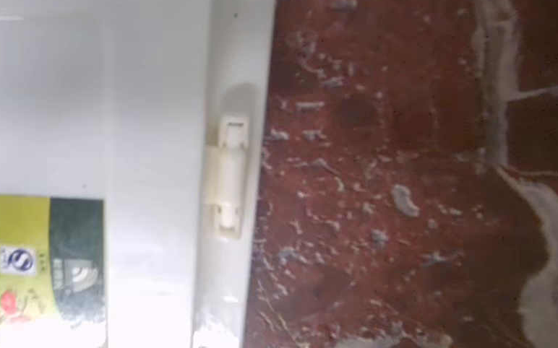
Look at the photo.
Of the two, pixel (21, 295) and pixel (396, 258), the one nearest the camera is pixel (21, 295).
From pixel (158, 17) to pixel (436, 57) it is 0.08 m.
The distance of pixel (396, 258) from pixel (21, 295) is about 0.11 m.
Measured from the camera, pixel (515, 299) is 0.17 m away.
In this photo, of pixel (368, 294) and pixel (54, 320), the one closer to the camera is pixel (54, 320).
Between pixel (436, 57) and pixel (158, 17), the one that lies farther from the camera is pixel (436, 57).
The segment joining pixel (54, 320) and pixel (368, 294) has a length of 0.09 m.
